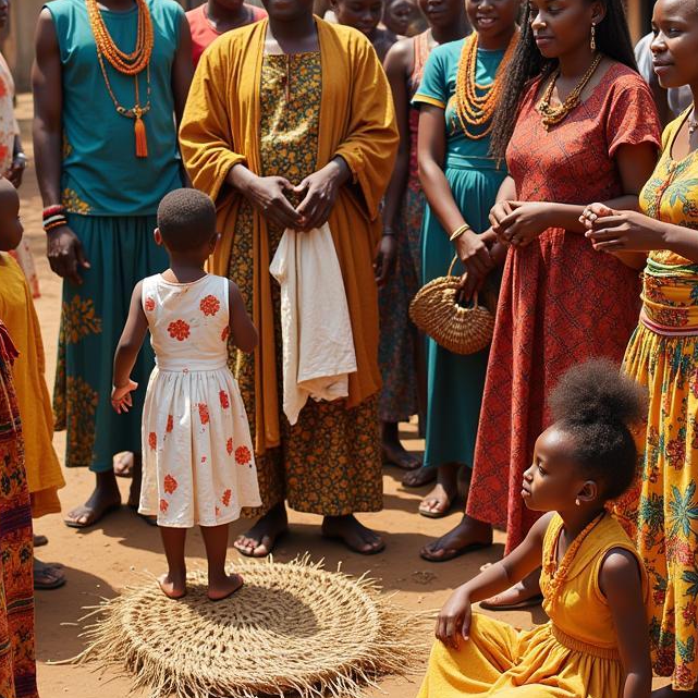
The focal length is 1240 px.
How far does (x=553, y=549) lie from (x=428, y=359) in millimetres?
2291

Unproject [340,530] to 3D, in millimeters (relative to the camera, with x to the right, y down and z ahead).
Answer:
(-40, 809, 5574)

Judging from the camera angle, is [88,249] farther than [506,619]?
Yes

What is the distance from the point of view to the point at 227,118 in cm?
524

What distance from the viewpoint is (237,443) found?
4.69m

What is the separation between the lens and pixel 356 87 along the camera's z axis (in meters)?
5.23

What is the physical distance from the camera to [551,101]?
4474 millimetres

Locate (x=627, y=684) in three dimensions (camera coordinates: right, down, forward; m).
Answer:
(0.77, 0.93, 3.51)

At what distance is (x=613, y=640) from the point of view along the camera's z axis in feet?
12.0

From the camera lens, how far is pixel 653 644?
4.05 metres

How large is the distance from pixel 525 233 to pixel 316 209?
100 cm

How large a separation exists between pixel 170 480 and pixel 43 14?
2364 mm

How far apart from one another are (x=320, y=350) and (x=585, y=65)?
1.57 m

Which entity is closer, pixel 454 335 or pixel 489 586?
pixel 489 586

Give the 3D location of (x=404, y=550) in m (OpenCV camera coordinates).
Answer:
(0.24, 0.88, 5.50)

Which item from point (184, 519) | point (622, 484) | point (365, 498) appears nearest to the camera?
point (622, 484)

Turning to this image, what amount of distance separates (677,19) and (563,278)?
3.85 feet

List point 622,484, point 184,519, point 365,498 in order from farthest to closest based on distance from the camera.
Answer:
point 365,498
point 184,519
point 622,484

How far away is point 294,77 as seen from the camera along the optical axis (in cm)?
514

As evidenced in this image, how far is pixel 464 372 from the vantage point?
5.50 m

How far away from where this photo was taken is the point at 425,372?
6578mm

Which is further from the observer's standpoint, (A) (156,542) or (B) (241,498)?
(A) (156,542)

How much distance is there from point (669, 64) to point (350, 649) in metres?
2.21
